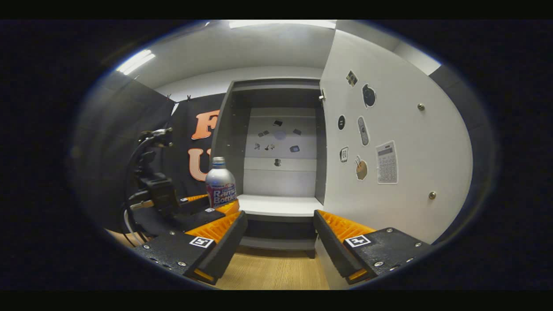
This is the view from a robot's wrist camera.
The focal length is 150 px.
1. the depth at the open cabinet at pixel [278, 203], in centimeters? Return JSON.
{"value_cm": 56.9}
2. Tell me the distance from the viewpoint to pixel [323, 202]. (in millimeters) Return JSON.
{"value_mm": 514}
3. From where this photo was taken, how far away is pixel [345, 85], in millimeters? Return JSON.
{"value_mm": 253}
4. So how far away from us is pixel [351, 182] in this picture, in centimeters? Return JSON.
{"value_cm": 22.9}
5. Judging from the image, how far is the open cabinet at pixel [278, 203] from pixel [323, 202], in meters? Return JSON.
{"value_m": 0.188}
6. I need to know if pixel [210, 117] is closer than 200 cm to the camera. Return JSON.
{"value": true}
